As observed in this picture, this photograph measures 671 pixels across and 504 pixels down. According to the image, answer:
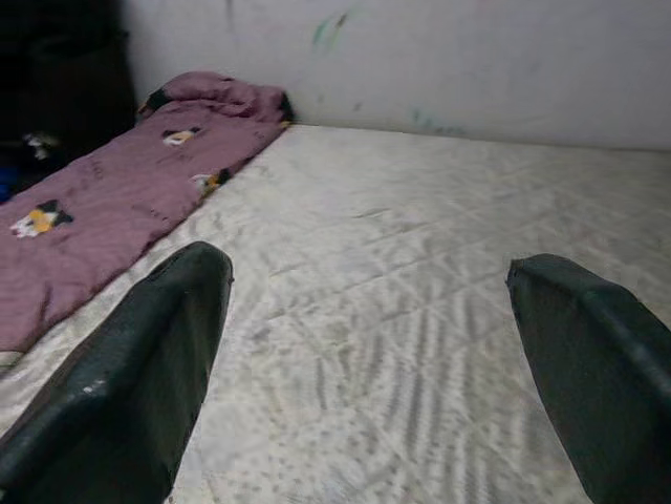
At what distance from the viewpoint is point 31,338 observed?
0.61 m

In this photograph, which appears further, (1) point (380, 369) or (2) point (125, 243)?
(2) point (125, 243)

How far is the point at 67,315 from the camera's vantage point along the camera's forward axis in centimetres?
66.8

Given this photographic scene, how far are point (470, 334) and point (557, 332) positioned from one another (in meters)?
0.58

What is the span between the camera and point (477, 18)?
1.15m

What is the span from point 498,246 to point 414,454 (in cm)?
46.7

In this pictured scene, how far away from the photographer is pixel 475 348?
0.61 meters

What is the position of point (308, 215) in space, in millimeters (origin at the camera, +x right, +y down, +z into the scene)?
(-59, -66, 914)

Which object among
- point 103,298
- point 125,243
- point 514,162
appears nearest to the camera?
point 103,298

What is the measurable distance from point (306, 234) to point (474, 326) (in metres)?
0.37

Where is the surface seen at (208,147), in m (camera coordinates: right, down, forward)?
(-0.343, -0.265, 1.146)

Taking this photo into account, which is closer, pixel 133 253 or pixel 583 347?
pixel 583 347

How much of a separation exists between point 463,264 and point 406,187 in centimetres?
30.8

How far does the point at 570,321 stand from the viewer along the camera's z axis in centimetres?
7.7

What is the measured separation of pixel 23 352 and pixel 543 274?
0.72m

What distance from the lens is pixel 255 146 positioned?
3.875 ft

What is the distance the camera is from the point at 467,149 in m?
1.22

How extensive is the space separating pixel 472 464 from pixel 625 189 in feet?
2.79

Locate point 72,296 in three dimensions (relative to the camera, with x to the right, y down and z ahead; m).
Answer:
(-0.419, 0.079, 0.681)

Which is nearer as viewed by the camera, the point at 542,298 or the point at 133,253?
the point at 542,298

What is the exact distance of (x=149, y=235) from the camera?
0.83 metres

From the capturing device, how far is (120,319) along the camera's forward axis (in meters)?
0.07

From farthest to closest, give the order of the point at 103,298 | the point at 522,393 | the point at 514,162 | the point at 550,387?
the point at 514,162, the point at 103,298, the point at 522,393, the point at 550,387
